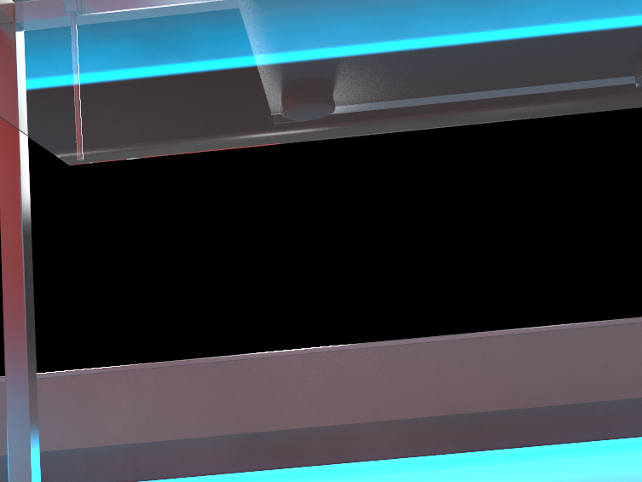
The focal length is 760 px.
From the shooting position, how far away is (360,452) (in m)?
1.66

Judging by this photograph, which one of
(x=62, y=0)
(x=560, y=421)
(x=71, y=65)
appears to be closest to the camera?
(x=62, y=0)

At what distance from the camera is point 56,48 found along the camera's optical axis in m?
0.55

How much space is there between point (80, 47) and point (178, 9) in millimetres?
93

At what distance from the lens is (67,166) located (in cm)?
240

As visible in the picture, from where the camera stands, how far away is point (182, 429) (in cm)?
148

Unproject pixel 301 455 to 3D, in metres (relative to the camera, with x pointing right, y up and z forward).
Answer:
(-0.04, -0.47, 1.66)

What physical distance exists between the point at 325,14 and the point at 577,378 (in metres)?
1.14

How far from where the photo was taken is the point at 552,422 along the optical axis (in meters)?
1.66

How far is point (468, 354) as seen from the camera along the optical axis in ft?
4.88

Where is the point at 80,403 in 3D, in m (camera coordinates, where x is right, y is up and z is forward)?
(-0.48, -0.32, 1.50)

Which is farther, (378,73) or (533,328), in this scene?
(533,328)

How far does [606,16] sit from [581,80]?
149mm

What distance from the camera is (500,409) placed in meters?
1.47

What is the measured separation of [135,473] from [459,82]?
4.22 feet

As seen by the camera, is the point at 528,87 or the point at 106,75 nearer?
the point at 106,75

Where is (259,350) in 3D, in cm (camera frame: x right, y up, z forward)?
(-19, -33, 229)

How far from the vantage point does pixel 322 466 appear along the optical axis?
1638 mm

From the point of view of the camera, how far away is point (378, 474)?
4.78ft

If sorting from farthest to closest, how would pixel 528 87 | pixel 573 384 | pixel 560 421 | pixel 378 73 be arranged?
pixel 560 421, pixel 573 384, pixel 528 87, pixel 378 73

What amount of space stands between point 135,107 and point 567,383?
1.09 m

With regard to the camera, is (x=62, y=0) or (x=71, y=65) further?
(x=71, y=65)

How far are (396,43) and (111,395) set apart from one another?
1.11 meters
